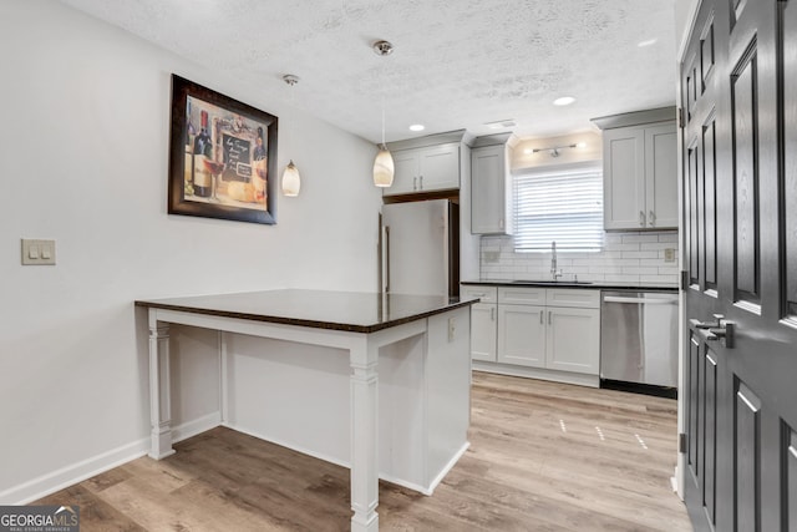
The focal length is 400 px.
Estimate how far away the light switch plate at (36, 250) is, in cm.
193.0
